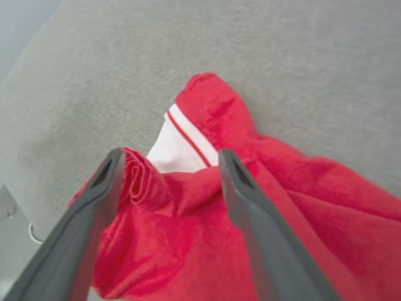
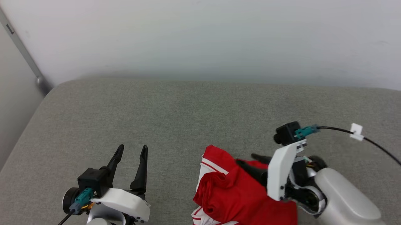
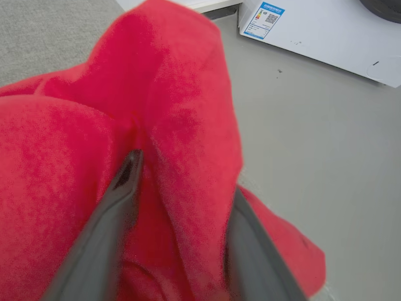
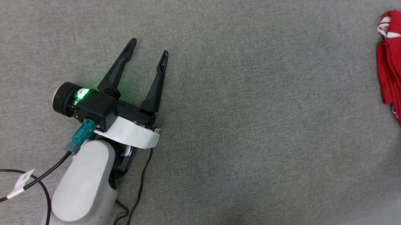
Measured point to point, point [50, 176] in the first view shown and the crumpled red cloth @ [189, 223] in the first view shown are 7.5 inches apart.
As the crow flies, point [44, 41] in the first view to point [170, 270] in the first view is 17.7 inches.
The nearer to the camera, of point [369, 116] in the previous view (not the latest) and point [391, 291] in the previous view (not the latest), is point [391, 291] in the previous view (not the latest).
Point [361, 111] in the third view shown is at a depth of 29.7 inches.
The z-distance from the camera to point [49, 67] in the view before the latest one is 5.4 inches.
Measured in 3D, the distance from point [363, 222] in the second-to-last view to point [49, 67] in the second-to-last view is 26.8 inches.
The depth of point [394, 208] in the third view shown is 25.1 inches.
